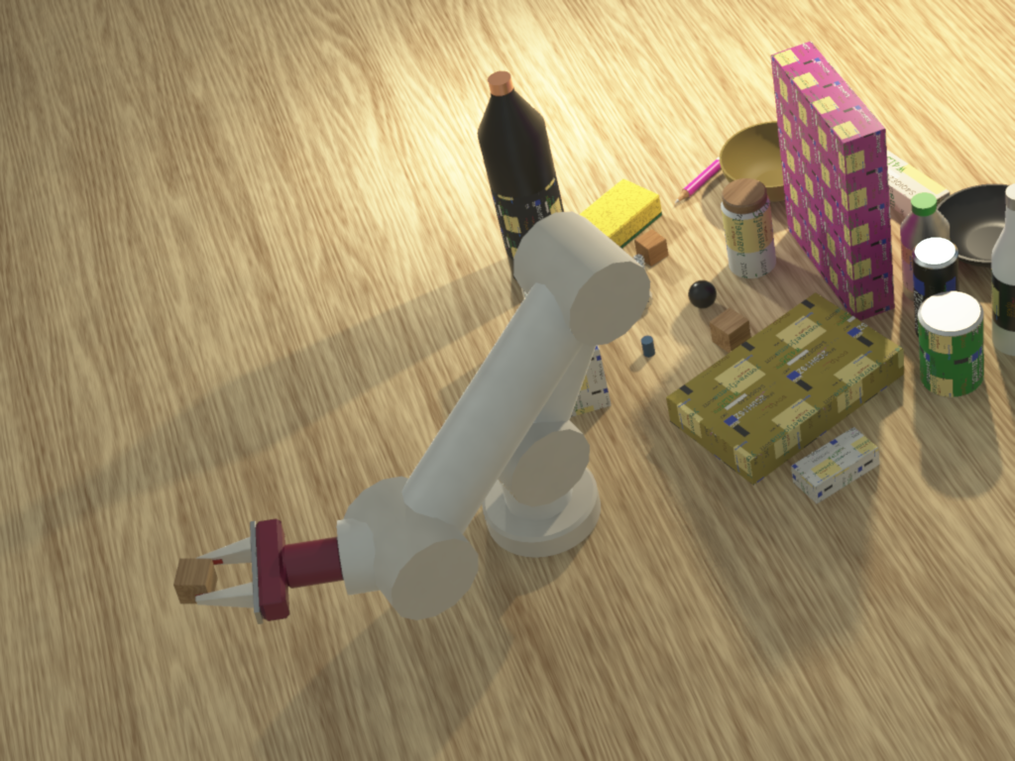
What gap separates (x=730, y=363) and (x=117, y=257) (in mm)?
967

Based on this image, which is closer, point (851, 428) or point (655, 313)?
point (851, 428)

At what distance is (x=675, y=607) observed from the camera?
6.517ft

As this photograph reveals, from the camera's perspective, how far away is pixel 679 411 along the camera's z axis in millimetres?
2146

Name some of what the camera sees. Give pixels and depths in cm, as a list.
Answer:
- box (835, 179): 212.4 cm
- block (730, 330): 222.9 cm

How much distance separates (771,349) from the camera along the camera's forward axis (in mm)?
2178

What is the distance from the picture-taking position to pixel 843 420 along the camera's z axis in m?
2.135

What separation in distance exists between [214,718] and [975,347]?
96.4 cm

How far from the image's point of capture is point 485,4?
2918 millimetres

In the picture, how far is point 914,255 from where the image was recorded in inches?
83.46

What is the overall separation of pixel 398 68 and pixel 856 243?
956mm

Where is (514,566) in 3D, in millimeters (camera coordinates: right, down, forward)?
(9, 214, 2072)

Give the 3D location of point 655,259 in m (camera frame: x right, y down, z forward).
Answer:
(0.197, -0.162, 2.389)

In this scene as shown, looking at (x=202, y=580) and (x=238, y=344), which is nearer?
(x=202, y=580)

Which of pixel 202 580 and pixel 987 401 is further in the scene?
pixel 987 401

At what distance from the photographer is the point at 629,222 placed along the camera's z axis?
7.923 feet

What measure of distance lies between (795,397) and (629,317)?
293mm

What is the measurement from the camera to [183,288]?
2545mm
